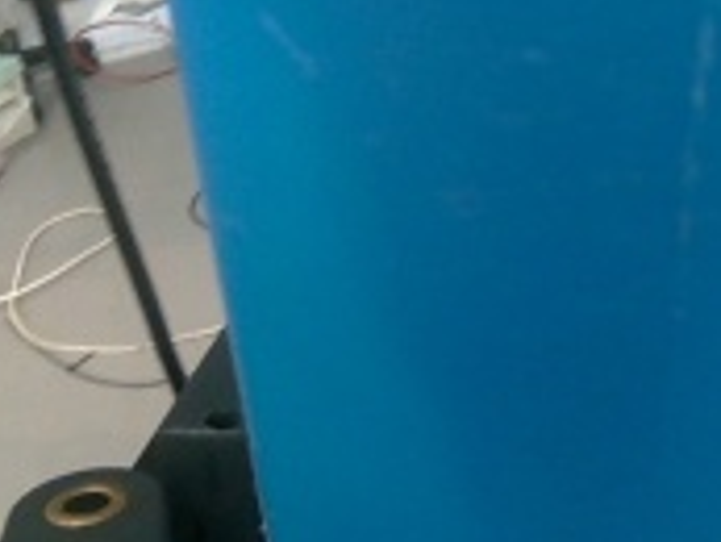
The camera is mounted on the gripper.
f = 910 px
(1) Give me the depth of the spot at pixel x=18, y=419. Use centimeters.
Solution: 133.1
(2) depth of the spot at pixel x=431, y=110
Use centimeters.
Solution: 4.3
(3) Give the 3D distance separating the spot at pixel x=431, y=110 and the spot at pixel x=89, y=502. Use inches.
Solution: 2.0
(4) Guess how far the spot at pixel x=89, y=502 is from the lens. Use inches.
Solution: 3.1
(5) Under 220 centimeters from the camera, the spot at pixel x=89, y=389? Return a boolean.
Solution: true
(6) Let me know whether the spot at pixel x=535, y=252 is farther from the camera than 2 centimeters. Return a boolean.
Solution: true
